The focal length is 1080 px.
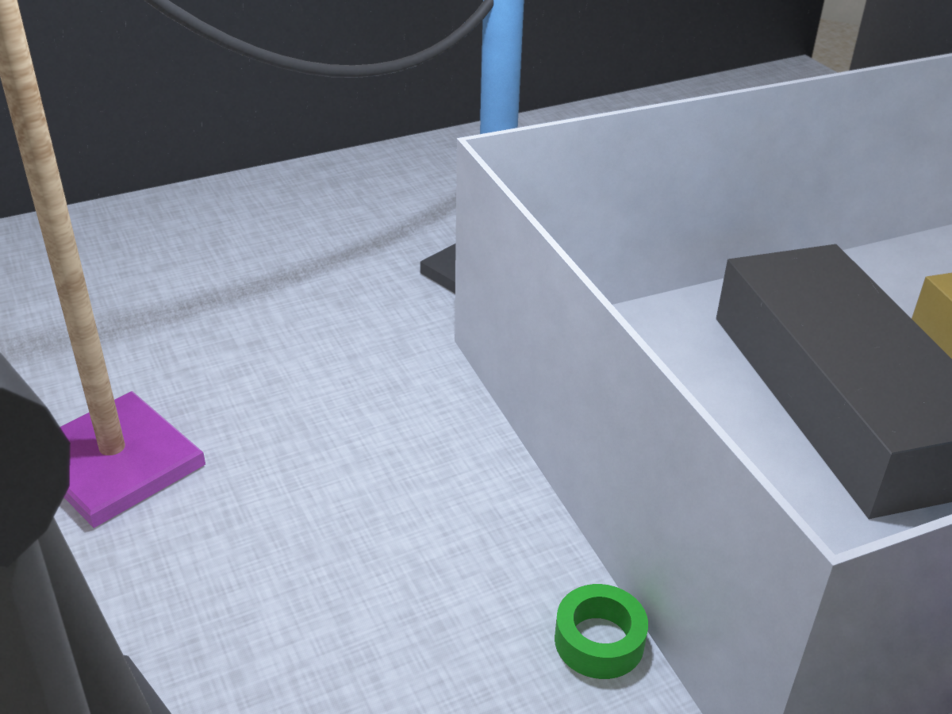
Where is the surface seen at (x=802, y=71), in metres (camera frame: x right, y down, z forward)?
(0.377, -0.329, 1.243)

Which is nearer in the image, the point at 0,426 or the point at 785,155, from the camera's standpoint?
the point at 0,426

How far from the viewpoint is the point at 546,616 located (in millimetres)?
619

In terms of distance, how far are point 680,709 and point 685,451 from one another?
0.150 m

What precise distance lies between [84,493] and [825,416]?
0.478 m

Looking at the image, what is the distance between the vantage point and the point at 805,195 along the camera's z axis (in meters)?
0.875

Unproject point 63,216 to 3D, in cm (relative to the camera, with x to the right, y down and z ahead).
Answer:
(-22.6, -7.7, 59.0)

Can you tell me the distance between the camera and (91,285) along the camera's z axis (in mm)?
872

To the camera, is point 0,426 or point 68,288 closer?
point 0,426

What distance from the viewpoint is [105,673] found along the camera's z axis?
35.9 cm

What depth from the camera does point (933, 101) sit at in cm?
87.0

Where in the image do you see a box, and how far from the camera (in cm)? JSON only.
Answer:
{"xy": [847, 373], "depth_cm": 70.5}

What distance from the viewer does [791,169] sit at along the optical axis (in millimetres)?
852

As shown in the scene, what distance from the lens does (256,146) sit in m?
1.024

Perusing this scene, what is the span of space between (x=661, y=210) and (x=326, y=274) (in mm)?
278

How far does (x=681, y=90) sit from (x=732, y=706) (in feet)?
2.673

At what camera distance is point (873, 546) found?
43.8 centimetres

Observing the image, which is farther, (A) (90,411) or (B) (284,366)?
(B) (284,366)
